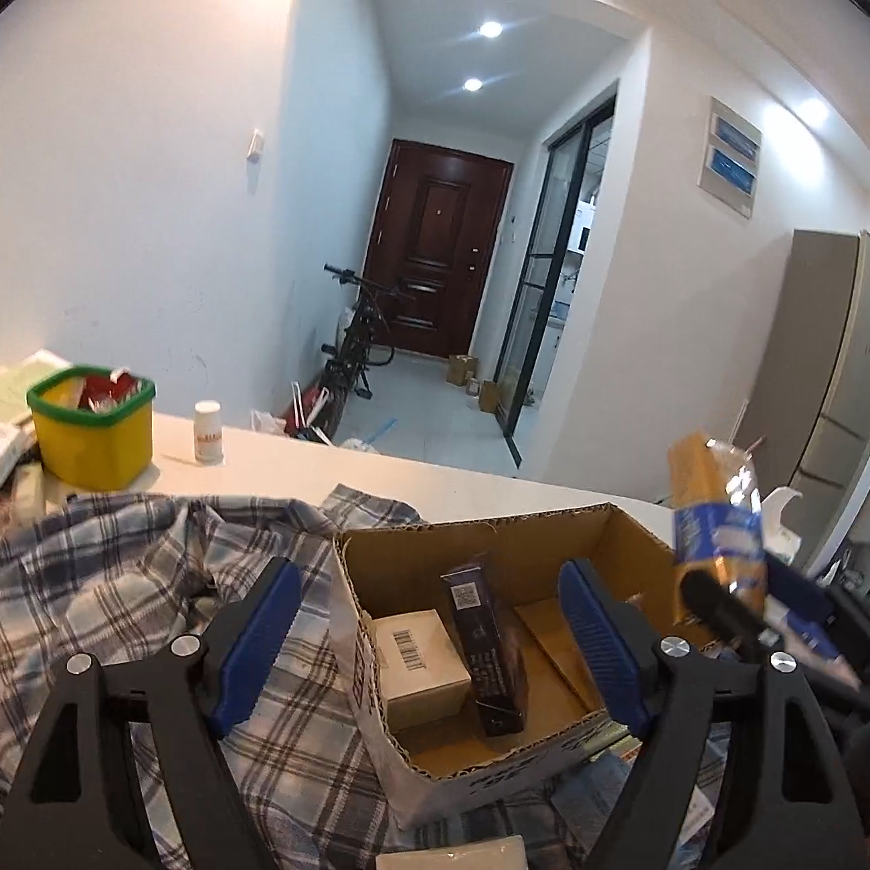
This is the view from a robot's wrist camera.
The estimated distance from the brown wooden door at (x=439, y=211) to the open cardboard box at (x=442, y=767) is 414.9 cm.
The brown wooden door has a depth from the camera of 348.9 cm.
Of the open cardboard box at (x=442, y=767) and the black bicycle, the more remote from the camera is the black bicycle.
